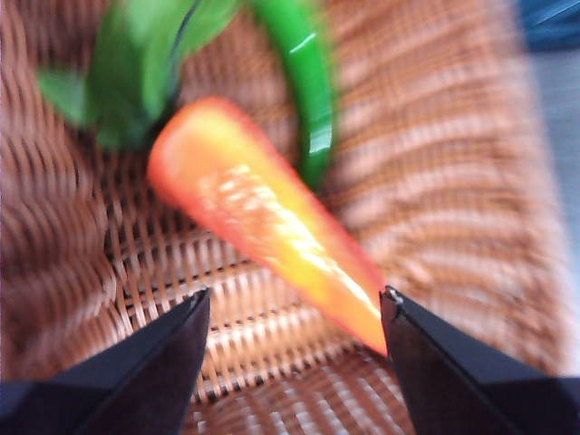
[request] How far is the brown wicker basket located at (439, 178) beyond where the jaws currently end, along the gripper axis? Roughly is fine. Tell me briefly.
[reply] 7 cm.
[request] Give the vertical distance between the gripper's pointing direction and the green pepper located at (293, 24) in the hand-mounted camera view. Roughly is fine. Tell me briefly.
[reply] The green pepper located at (293, 24) is 9 cm up.
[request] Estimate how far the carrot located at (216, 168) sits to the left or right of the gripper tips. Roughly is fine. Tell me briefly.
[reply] It comes to 3 cm to the left.
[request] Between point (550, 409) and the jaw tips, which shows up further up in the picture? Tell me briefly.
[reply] In the picture, the jaw tips appear further up.
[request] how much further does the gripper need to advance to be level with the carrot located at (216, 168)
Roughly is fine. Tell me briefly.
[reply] Approx. 2 cm.
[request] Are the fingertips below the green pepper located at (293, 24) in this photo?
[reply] Yes.
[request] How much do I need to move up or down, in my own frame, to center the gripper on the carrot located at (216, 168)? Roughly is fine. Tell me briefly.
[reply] Shift 4 cm up to line up.
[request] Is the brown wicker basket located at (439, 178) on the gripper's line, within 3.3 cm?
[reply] No
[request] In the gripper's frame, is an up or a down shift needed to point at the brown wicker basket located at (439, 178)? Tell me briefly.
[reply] Go up.
